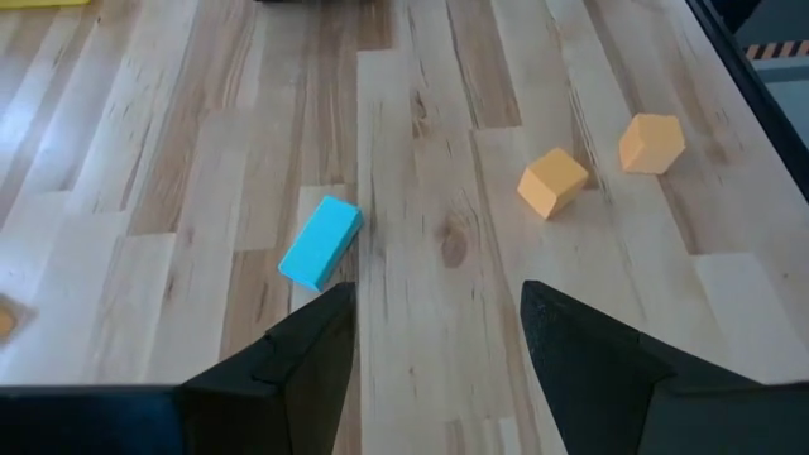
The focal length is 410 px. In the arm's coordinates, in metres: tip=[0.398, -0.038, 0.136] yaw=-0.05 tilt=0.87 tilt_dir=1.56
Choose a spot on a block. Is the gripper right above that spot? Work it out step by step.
Block: pixel (307, 264)
Spot straight below the gripper: (439, 389)
Gap right in the picture ≈ -0.082 m
Gap up in the picture ≈ 0.073 m
Picture right, in the arm's axes = (cos(yaw), sin(yaw)) = (cos(-0.05), sin(-0.05)) = (0.999, -0.050)
Picture up, in the arm's axes = (-sin(yaw), cos(yaw)) = (0.050, 0.999)
Move = gap right * picture right + gap up * picture up = -0.082 * (0.999, -0.050) + 0.073 * (0.050, 0.999) = (-0.078, 0.077) m
New position = tip + move = (0.398, -0.038) + (-0.078, 0.077) = (0.320, 0.039) m
Distance to move = sqrt((-0.078)^2 + 0.077^2) = 0.110 m
Lined up (within 0.02 m)? 0.110 >= 0.02, so no
